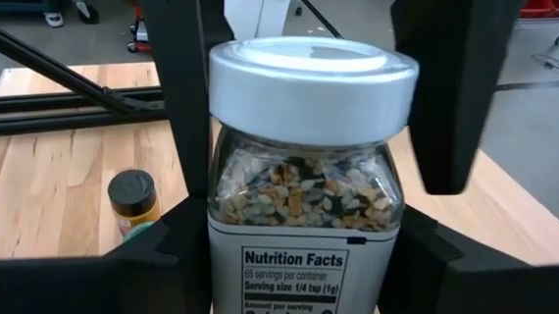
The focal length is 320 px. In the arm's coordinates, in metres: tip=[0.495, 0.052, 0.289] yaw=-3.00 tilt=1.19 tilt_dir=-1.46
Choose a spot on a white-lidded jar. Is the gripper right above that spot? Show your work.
White-lidded jar: at (309, 182)
Going straight down, the gripper lands at: (290, 193)
Offset right in the image: about -0.003 m
Offset up in the image: about -0.027 m (measured in the arm's xy plane; from this camera angle, the point appears above the landing spot)
Image right, in the arm's axes = (cos(yaw), sin(yaw)) = (cos(-3.00), sin(-3.00)) = (-0.990, -0.141)
Image up, in the arm's axes = (-sin(yaw), cos(yaw)) = (0.141, -0.990)
Move = offset right * image right + offset up * image up = -0.003 * (-0.990, -0.141) + (-0.027) * (0.141, -0.990) = (-0.001, 0.027) m
Goal = tip + move = (0.495, 0.052) + (-0.001, 0.027) = (0.494, 0.079) m
Distance to move = sqrt((-0.001)^2 + 0.027^2) = 0.027 m
Lined up (within 0.02 m)? 0.027 >= 0.02, so no
